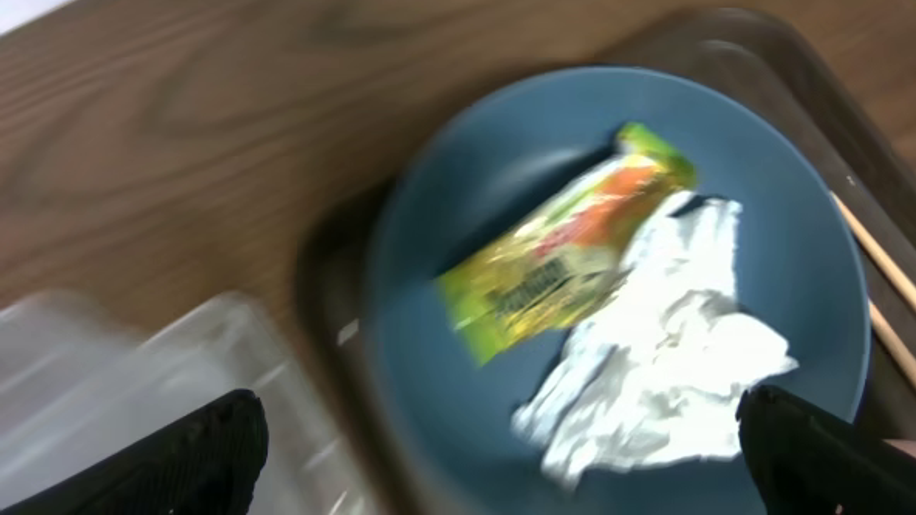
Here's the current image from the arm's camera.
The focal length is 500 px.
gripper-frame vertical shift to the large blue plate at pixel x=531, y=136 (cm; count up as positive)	+1.0
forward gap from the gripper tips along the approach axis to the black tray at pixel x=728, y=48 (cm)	22.2
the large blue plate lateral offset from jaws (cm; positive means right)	+1.6
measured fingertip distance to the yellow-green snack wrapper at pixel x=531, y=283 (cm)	13.5
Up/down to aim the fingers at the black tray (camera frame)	up
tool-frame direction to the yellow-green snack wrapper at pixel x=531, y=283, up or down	down
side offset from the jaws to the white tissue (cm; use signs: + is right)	+5.7
